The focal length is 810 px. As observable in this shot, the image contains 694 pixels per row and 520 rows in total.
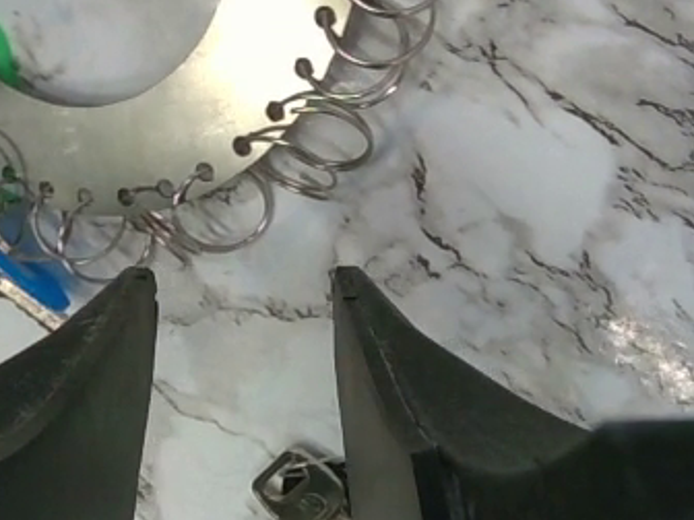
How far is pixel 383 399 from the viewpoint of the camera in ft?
0.287

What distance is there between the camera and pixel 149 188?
19.4 cm

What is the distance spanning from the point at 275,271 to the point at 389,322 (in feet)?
0.282

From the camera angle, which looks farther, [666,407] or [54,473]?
[666,407]

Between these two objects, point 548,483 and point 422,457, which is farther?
point 422,457

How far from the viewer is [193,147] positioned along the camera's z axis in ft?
0.609

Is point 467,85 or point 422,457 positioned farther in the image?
point 467,85

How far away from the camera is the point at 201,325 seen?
0.209m

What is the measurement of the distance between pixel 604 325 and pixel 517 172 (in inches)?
1.51

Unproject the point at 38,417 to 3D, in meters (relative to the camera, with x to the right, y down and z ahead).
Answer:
(-0.031, 0.016, 0.080)

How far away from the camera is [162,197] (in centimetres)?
19.4

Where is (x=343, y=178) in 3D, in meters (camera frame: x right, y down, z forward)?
(-0.001, -0.018, 0.182)

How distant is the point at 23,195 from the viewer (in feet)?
0.676

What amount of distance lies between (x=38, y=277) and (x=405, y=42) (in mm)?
114

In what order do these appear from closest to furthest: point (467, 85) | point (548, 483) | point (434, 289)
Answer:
point (548, 483)
point (467, 85)
point (434, 289)

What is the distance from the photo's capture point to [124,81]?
0.187 metres

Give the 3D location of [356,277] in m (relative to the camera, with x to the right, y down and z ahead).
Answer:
(0.001, 0.003, 0.139)

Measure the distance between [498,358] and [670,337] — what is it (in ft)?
0.118

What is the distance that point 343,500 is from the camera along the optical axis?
8.36 inches

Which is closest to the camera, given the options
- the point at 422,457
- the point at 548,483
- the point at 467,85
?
the point at 548,483

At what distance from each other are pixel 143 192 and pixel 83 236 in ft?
0.082

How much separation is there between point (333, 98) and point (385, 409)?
0.331 feet

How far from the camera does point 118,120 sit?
18.9cm
